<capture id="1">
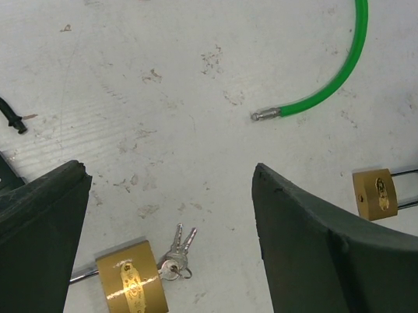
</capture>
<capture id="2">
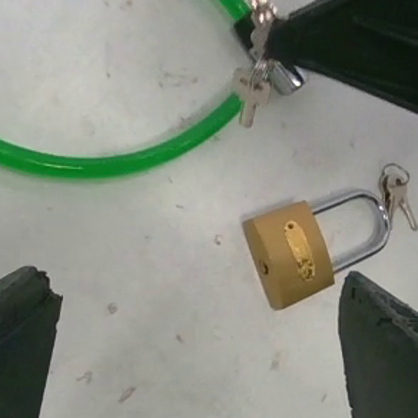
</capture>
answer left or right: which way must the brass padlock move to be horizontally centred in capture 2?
left
